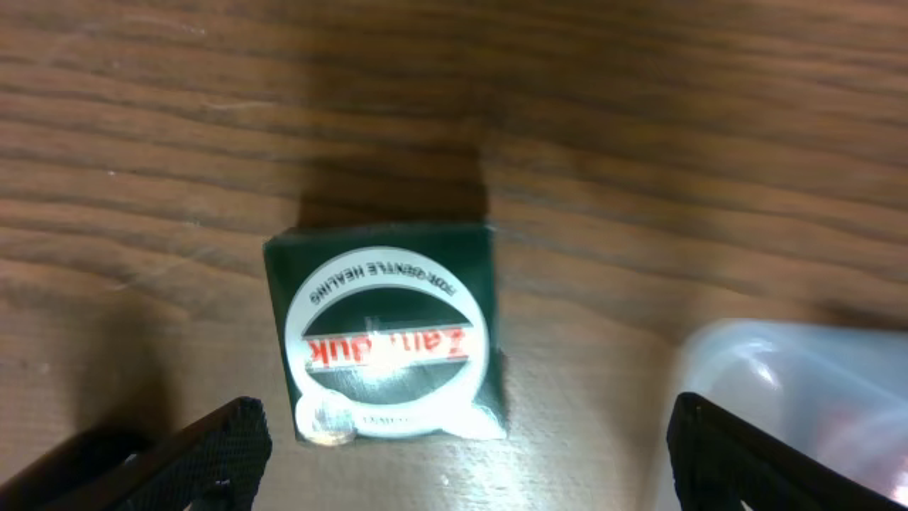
The estimated depth of the dark green Zam-Buk box from the camera is 12 centimetres.
To grasp the dark green Zam-Buk box, the gripper must open about 6 centimetres.
